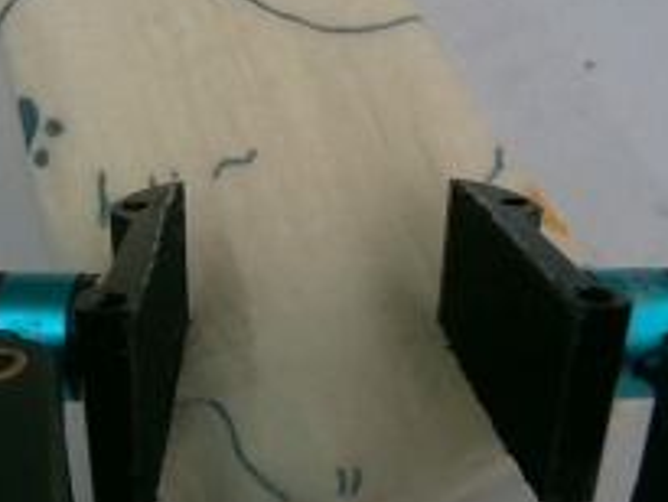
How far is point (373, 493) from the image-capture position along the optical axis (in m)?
0.10

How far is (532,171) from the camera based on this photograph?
5.13 inches

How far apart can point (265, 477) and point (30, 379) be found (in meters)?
0.04

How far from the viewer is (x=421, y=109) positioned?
0.378ft

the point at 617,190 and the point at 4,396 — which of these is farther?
the point at 617,190

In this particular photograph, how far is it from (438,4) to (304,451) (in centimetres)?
9.6

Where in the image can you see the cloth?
(239, 70)

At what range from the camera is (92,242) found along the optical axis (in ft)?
0.34

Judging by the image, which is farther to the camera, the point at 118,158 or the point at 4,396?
the point at 118,158

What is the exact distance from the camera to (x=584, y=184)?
130 millimetres

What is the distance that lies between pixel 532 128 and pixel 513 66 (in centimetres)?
1.4

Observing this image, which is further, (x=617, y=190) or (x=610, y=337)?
(x=617, y=190)

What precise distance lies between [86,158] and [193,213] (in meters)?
0.02

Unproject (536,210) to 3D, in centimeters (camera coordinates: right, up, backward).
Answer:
(2.4, 0.5, -9.0)

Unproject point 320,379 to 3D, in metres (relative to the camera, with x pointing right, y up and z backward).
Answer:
(-0.002, -0.017, -0.095)

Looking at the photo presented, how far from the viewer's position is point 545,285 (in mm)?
73

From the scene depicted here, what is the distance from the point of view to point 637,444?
103 mm

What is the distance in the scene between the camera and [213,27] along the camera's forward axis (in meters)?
0.13
